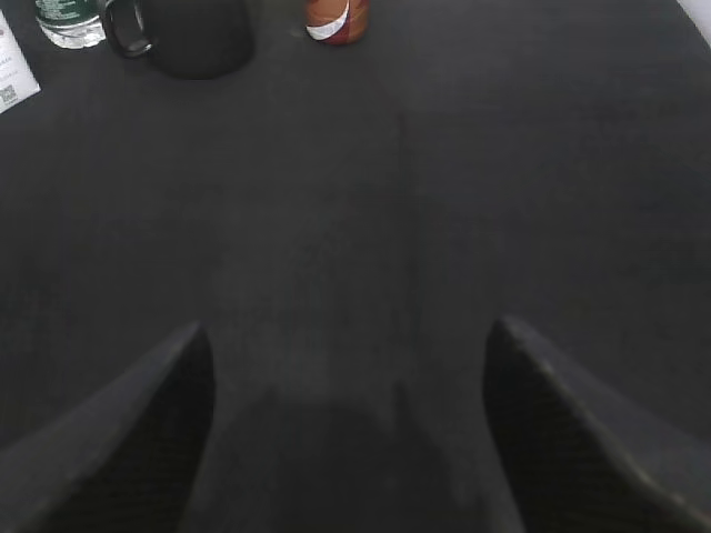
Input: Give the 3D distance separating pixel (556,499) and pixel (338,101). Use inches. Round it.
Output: I'd say 15 inches.
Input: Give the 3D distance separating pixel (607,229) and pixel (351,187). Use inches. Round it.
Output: I'd say 6 inches.
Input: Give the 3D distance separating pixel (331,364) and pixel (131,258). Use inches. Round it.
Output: I'd say 6 inches.
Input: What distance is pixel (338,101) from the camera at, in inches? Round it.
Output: Depth: 17 inches.
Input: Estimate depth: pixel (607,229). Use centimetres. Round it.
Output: Depth: 33 centimetres.
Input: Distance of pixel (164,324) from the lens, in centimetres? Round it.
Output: 30 centimetres from the camera.
